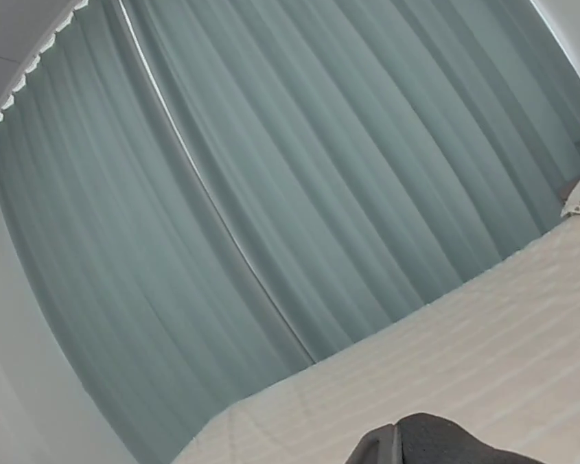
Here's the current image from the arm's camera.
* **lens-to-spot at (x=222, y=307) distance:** 1.81m.
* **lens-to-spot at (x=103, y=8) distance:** 1.95m.
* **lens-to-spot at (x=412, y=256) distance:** 1.46m.
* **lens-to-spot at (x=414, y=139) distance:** 1.41m.
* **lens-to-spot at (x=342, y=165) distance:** 1.53m.
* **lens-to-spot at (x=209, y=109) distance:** 1.73m.
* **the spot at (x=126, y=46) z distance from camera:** 1.89m.
